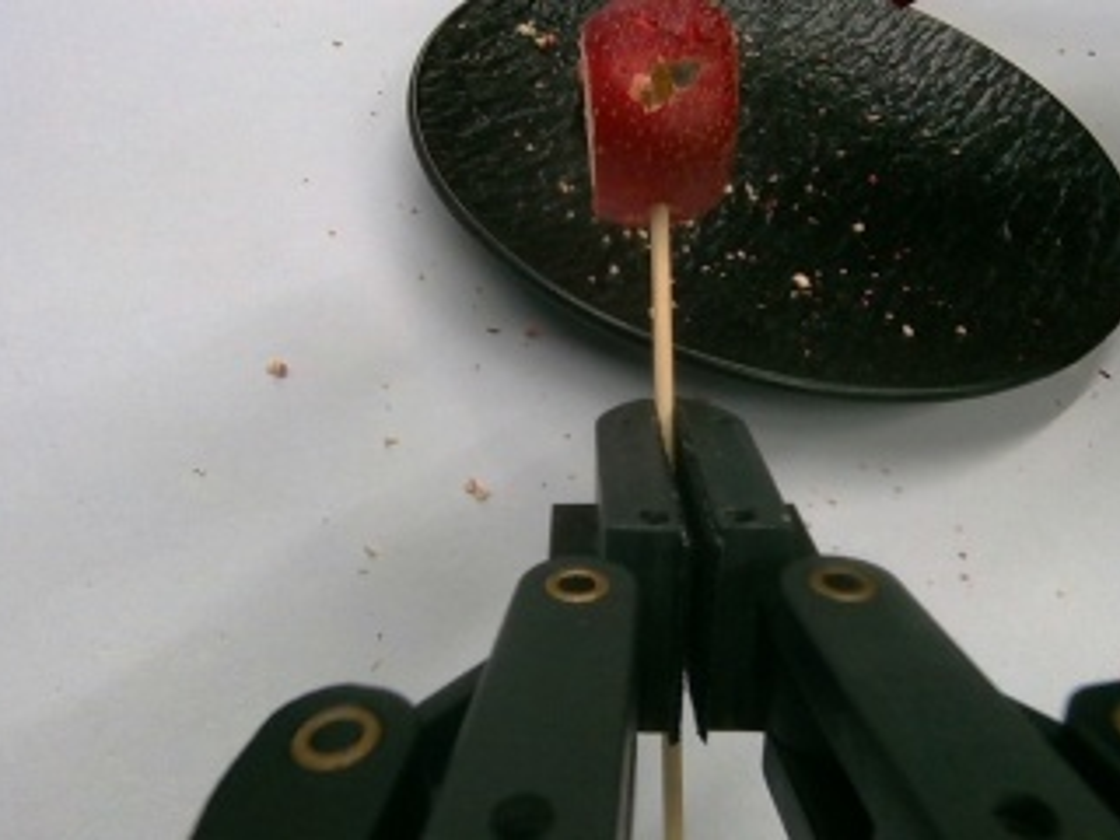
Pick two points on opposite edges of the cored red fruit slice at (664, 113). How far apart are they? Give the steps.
True size ≈ 1.7 cm
Edge pixels: (586, 113), (736, 113)
Apparent size = 736 − 586 = 150 px
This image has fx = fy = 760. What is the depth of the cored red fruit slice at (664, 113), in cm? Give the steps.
Distance = focal length × true size / apparent size = 760 × 1.7 / 150 = 8.6 cm
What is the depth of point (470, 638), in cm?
14.0
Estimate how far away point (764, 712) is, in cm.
7.7
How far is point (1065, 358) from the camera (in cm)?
17.3
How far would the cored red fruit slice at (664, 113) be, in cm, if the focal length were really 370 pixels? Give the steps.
Distance = focal length × true size / apparent size = 370 × 1.7 / 150 = 4.2 cm
